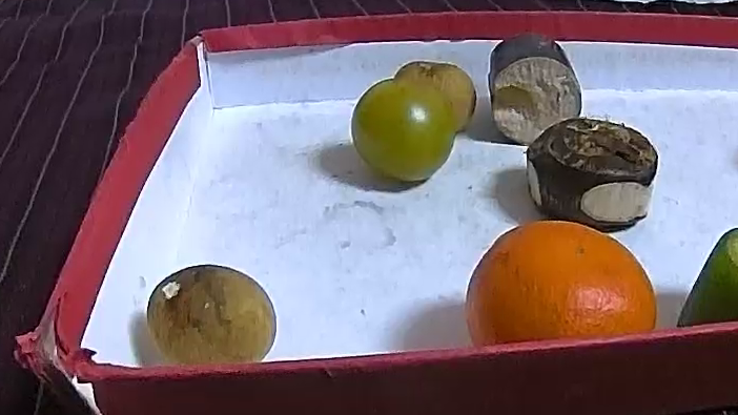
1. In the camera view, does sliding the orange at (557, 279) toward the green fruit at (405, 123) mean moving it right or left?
left
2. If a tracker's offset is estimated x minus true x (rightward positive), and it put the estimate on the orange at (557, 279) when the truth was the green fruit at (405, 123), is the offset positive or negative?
positive
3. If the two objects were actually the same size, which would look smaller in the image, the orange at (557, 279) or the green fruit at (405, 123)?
the green fruit
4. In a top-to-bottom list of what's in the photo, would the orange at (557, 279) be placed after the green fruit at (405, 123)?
yes
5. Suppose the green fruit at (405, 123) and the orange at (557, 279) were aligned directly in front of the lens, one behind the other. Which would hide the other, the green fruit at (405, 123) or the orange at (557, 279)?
the orange
